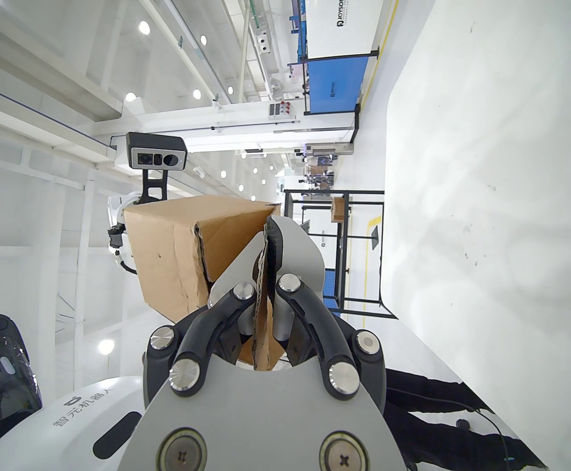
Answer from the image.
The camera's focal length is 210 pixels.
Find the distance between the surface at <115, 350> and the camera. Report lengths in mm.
3122 mm

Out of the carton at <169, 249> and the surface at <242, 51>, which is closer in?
the carton at <169, 249>

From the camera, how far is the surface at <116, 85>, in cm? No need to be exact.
301 cm

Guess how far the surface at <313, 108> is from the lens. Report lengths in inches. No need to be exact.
148 in

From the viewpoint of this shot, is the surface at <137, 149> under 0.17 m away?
no

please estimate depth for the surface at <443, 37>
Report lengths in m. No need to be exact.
0.30 m

